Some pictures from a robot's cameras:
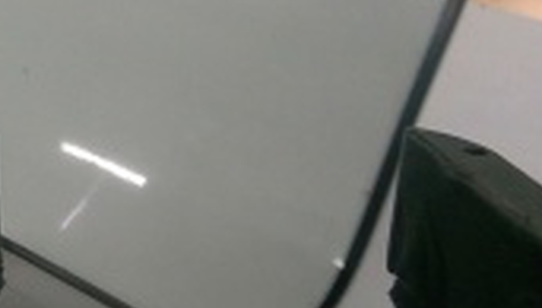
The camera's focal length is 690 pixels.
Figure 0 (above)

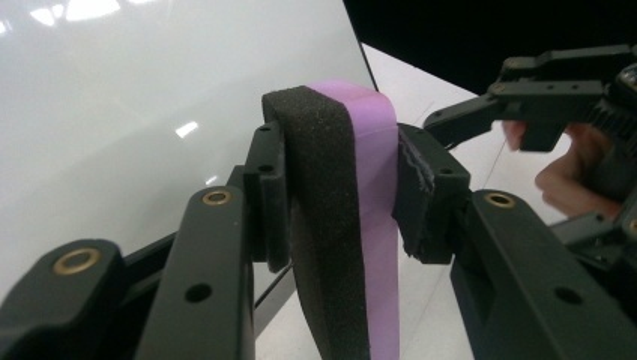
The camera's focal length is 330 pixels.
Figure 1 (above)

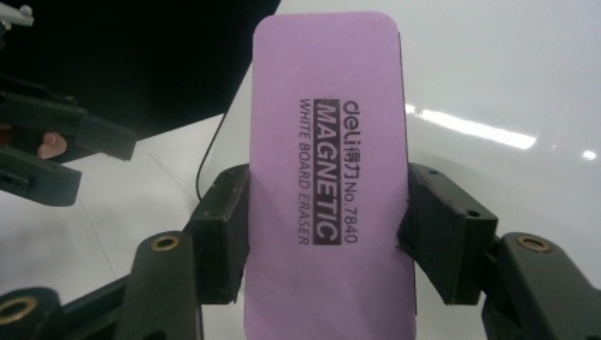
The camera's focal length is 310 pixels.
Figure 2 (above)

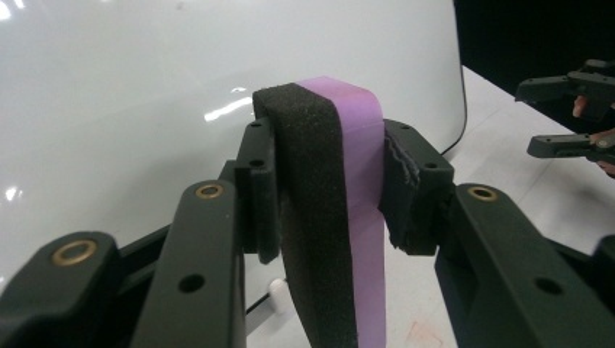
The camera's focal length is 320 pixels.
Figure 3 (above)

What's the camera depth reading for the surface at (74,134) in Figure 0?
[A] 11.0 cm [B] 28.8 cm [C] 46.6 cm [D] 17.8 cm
D
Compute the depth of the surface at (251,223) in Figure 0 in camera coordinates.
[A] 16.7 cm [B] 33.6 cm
A
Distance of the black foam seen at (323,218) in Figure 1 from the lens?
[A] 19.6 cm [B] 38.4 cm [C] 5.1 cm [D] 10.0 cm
D
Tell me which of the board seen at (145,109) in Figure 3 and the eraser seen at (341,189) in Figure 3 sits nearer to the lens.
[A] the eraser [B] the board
A
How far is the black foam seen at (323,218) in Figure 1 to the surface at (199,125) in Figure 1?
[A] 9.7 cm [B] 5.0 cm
A
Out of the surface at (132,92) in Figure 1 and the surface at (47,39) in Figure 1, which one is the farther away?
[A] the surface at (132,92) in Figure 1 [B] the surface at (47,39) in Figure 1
A
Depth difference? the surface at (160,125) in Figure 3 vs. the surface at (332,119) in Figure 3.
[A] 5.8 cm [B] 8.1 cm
A
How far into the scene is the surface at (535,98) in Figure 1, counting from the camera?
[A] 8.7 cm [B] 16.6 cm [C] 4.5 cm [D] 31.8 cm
B
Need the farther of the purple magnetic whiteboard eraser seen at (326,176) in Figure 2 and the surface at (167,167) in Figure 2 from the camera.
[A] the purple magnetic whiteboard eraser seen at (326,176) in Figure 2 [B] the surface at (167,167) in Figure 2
B
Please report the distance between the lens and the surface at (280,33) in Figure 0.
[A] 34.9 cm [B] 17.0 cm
B
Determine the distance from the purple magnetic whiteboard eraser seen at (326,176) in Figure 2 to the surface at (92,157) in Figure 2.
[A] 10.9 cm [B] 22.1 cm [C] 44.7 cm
C
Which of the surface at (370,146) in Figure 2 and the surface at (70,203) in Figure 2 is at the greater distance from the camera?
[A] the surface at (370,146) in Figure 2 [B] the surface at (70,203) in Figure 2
B
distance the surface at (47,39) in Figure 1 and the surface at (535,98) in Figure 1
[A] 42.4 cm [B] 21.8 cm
B
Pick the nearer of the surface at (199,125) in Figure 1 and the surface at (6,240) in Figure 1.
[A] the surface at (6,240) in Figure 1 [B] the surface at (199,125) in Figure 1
A
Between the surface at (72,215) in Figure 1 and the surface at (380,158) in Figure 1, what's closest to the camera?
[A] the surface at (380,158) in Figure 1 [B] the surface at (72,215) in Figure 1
A
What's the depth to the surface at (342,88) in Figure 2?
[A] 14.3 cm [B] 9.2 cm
B
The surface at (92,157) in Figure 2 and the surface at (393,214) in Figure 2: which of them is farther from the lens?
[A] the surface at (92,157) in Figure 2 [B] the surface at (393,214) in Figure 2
A
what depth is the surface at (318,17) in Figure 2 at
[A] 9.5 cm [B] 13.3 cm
A
